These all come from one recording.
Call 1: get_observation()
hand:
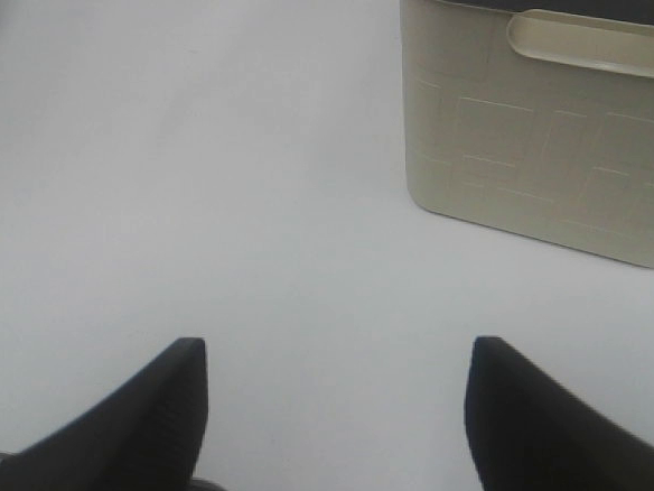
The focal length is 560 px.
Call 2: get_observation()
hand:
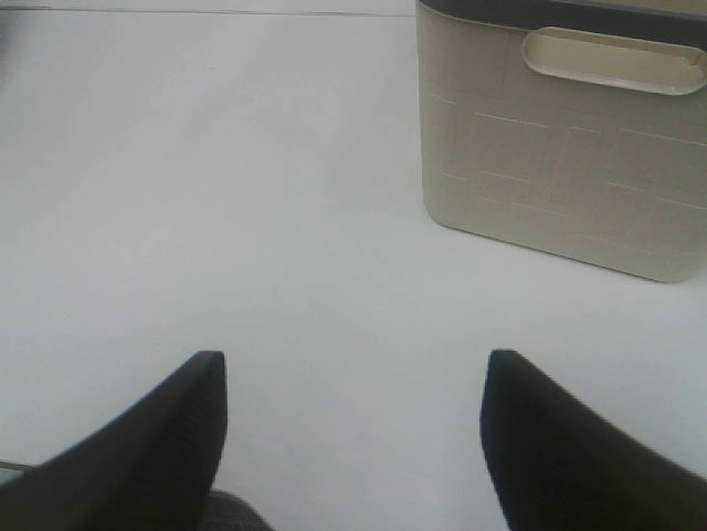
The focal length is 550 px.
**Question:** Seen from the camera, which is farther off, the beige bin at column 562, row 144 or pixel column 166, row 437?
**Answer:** The beige bin at column 562, row 144.

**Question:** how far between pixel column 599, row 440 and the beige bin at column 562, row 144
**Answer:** 29 centimeters.

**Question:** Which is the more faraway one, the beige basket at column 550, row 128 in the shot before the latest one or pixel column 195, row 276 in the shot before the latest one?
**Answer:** Pixel column 195, row 276 in the shot before the latest one.

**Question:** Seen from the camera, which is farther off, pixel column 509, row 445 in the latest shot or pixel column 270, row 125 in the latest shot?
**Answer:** Pixel column 270, row 125 in the latest shot.

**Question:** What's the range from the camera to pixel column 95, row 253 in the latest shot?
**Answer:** 47 centimeters.

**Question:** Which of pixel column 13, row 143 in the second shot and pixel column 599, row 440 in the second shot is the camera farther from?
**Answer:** Pixel column 13, row 143 in the second shot.

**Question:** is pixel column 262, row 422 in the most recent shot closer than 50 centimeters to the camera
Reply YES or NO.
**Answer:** YES.

